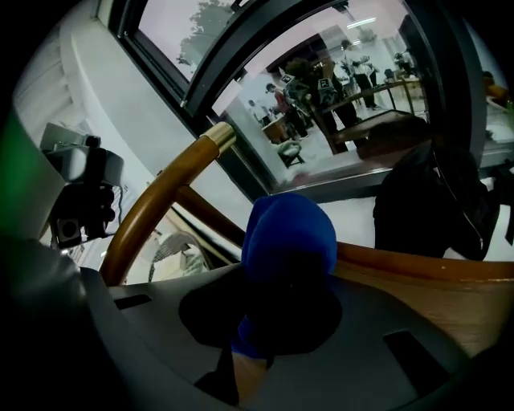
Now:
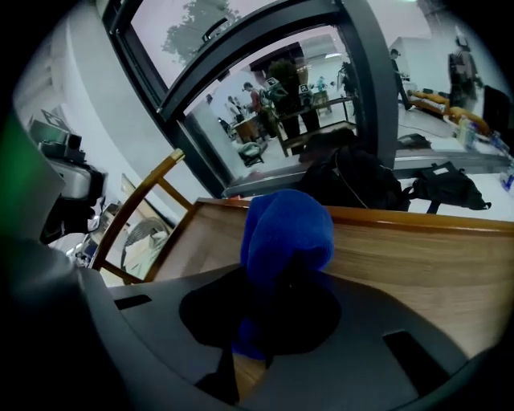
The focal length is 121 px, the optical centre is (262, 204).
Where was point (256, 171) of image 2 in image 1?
[302, 173]
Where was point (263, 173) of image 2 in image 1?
[313, 176]
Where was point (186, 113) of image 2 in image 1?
[215, 108]
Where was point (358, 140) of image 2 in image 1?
[432, 132]
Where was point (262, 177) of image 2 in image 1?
[314, 181]
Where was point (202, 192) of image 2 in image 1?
[242, 201]
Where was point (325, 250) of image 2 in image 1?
on the gripper
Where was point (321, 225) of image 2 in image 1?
on the gripper
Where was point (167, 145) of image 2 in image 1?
hidden
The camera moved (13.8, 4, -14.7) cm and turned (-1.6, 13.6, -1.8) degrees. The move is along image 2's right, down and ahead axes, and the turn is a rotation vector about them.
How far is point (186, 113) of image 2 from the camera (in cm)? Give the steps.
In image 1: (215, 108)
Lens distortion: too large to triangulate
Depth ≈ 58.9 cm
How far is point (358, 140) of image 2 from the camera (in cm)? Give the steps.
In image 1: (432, 132)
Lens distortion: too large to triangulate
Depth ≈ 43.0 cm
